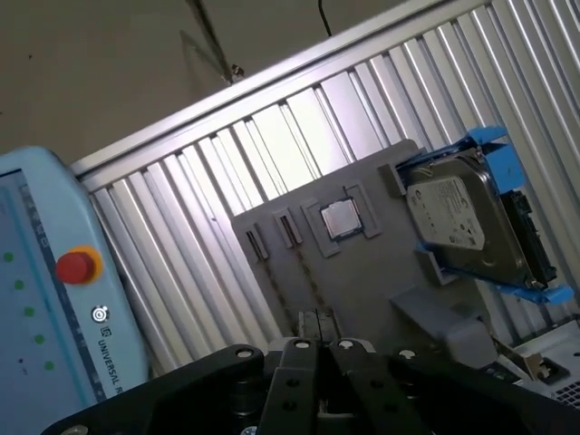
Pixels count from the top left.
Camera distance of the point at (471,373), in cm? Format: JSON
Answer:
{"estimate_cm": 10}
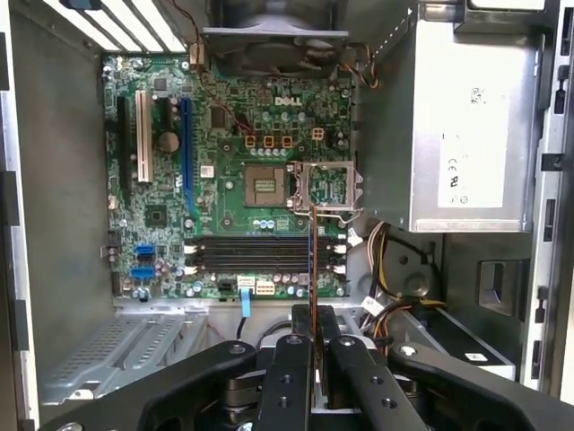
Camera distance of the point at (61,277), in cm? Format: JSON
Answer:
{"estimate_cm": 28}
